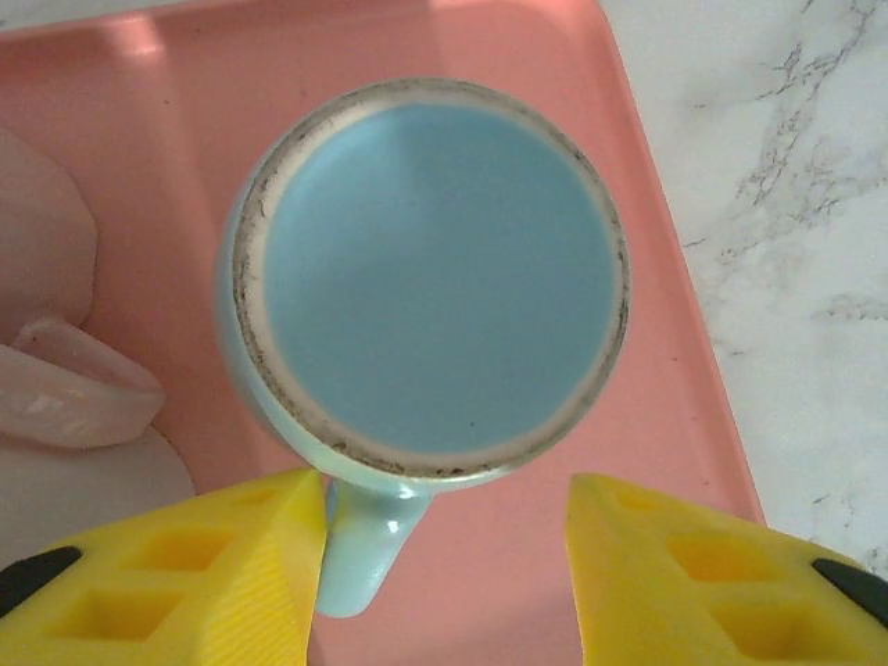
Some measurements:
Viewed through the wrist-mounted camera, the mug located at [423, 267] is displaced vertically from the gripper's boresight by 4.3 cm up.
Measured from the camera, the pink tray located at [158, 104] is 16.5 cm away.
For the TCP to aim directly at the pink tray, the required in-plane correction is 9.0 cm left and 5.2 cm up.
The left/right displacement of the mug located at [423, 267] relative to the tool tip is 0.3 cm left.
